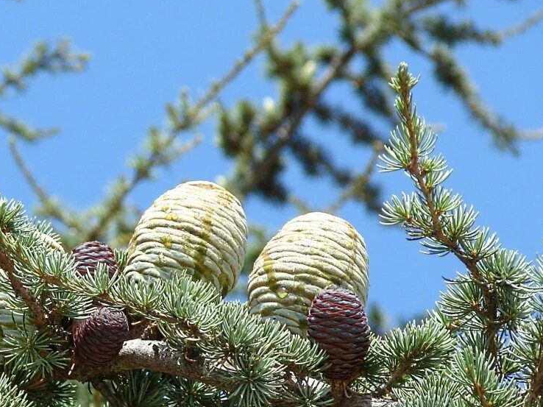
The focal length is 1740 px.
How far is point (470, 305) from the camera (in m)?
0.73
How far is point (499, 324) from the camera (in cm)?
71.8
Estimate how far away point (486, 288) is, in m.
0.72
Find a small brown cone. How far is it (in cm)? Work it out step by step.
Location: (340, 331)
Edges: (331, 288), (349, 380)
Size in pixels = √((349 − 331)² + (380 − 288)²) = 94 px
Actual size ≈ 3.8 cm
Distance from the camera = focal length × actual size ÷ size in pixels = 1740 × 3.8 ÷ 94 = 70.3 cm
